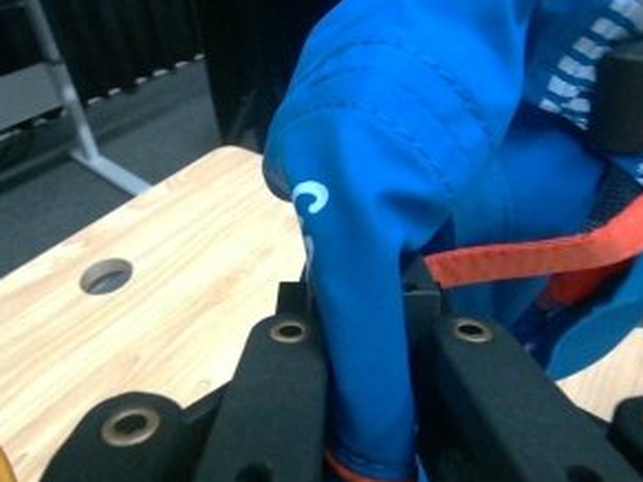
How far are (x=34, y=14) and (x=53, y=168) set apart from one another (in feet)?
1.891

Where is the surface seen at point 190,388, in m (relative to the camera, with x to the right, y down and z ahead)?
(-0.099, 0.111, 0.357)

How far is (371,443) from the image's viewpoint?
0.070 meters

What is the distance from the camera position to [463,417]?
6.4 centimetres

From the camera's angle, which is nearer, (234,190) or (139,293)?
(139,293)

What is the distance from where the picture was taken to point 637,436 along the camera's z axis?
5.5cm

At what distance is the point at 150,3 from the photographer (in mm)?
2120

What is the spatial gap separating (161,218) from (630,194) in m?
0.478

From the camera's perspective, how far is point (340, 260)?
0.069 metres

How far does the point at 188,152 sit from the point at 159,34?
32.28 inches

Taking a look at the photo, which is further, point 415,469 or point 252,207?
point 252,207

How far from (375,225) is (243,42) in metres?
1.455

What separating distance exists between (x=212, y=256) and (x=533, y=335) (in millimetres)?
352

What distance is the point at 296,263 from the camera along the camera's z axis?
458 mm

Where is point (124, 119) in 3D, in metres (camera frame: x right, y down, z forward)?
(-0.856, -0.525, 2.033)

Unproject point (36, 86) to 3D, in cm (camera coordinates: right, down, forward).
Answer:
(-94.5, -51.0, 153.5)

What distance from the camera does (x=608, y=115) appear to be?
0.097m

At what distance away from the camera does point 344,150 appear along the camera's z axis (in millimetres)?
80

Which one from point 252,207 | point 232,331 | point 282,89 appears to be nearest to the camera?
point 232,331

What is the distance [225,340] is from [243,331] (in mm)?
16

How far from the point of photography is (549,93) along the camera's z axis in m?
0.100

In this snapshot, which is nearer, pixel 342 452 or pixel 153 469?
pixel 153 469

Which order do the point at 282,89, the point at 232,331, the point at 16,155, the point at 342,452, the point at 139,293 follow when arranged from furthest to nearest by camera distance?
the point at 16,155 > the point at 282,89 > the point at 139,293 > the point at 232,331 > the point at 342,452
